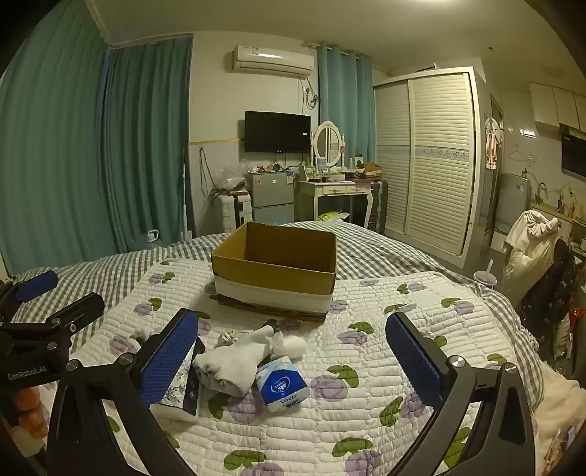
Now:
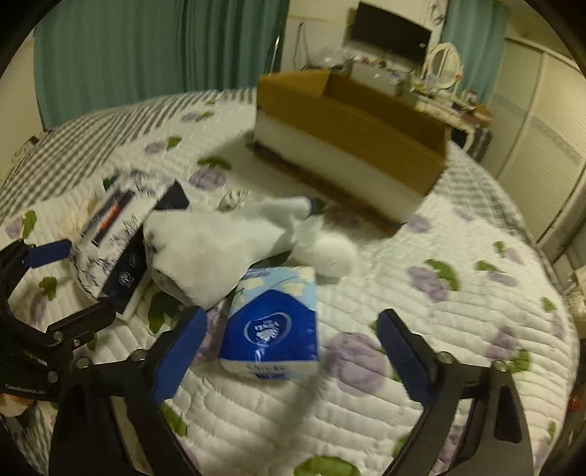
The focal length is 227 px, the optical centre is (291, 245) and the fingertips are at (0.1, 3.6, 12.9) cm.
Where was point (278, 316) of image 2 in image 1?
[283, 378]
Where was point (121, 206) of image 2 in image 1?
[175, 358]
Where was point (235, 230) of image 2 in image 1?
[244, 352]
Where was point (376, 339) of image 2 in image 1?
[333, 374]
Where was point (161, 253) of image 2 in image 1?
[219, 372]
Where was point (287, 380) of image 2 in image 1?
[300, 407]
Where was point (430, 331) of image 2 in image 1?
[363, 359]
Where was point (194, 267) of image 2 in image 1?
[237, 373]
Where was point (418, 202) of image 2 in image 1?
[328, 299]
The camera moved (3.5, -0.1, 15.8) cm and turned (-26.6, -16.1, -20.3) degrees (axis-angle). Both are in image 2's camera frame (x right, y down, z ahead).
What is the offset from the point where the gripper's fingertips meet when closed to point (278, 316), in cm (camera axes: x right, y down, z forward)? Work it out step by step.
Match in image 1: (283, 378)
Lens distortion: too large to triangulate
Estimated depth ~ 11.8 cm
Right of the camera = (x - centre x) * depth / focal length = (278 - 291) * 11.8 / 227 = -0.7 cm
Down from the camera = (y - centre y) * depth / focal length = (316 - 245) * 11.8 / 227 = 3.7 cm
From the fingertips = (right, down, depth) - fingertips = (-0.7, 3.7, 11.8) - (0.1, 3.6, 12.9) = (-0.8, 0.1, -1.1) cm
Would the fingertips close on that exact spot? yes
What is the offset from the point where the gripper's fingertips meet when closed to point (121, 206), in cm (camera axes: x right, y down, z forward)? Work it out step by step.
Match in image 1: (175, 358)
Lens distortion: noticeable, but triangulation still works here
Corrected for the turn = (175, 358) rotated by (26.6, 16.1, 20.3) degrees = (243, 213)
Parallax in x = 243 - 121 = 122 px
Pixels from centre = 243 - 291 = -48 px
Depth = (focal length * move right - pixels from centre * move ahead) / parallax = (227 * 3.5 - (-48) * 15.8) / 122 = (794.5 - (-758.4)) / 122 = 1552.9 / 122 = 12.7 cm
Right of the camera ~ -12.3 cm
Down from the camera ~ -2.8 cm
From the fingertips = (right, down, depth) - fingertips = (-12.3, -2.8, 12.7) - (0.1, 3.6, 12.9) = (-12.4, -6.4, -0.2) cm
Would the fingertips close on that exact spot? no
